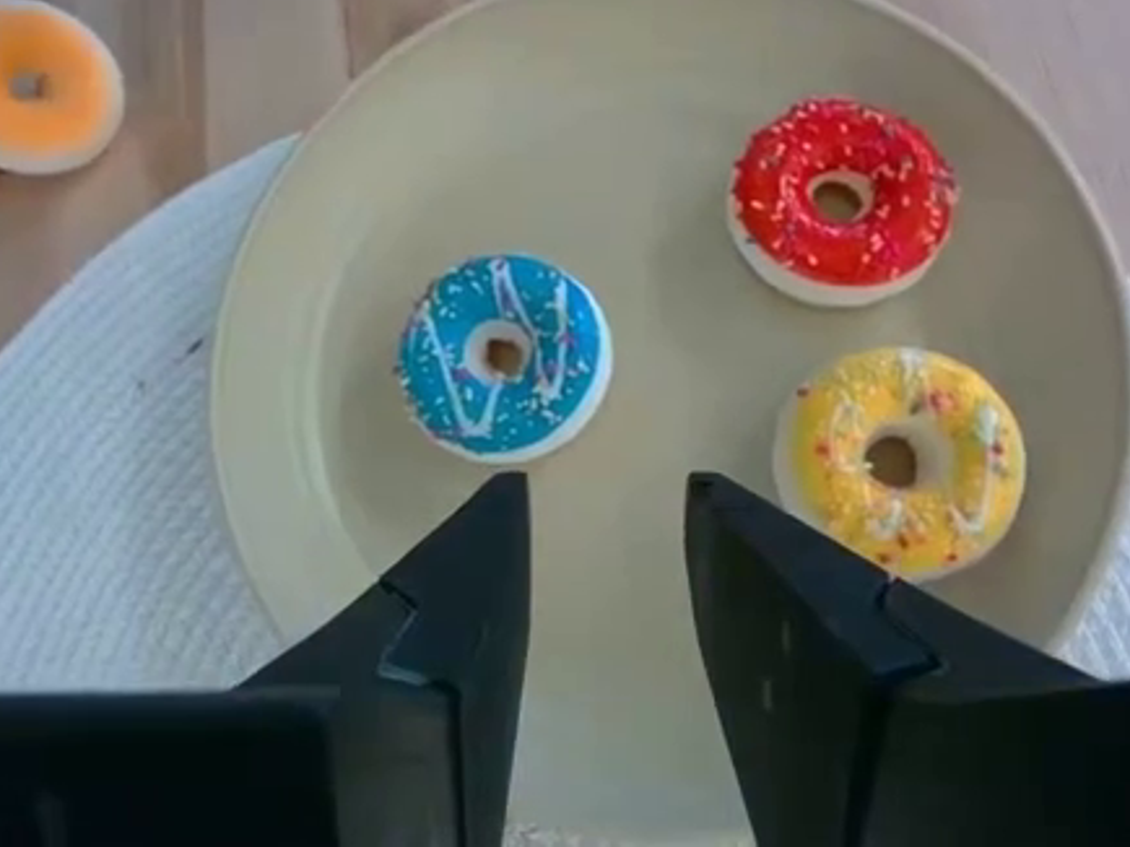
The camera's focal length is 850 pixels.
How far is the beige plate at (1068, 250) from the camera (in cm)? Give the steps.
Physical span ~ 19.6 cm
Opposite edges: (279, 627), (1052, 144)
Span in the image = sqrt((1052 - 279)**2 + (627 - 144)**2) = 911 px
Distance from the camera = focal length * physical span / span in the image = 850 * 19.6 / 911 = 18.3 cm
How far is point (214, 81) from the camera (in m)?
0.26
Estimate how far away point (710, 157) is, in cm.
21.4
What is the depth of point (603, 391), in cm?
20.3
